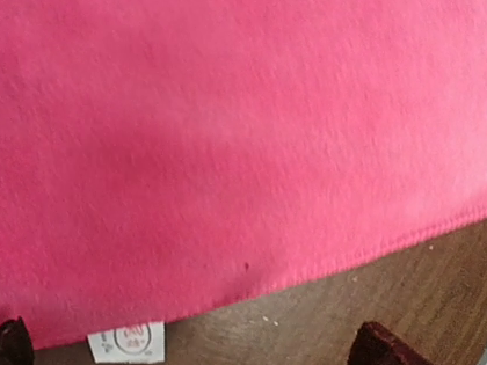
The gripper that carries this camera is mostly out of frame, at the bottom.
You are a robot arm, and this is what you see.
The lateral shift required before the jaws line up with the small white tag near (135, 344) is 1.9 cm to the left.
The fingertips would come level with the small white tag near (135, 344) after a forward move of 2.0 cm.
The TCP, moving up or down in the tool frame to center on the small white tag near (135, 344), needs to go 2.5 cm down.
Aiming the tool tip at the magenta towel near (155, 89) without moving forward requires 1.0 cm to the left and 5.7 cm up.
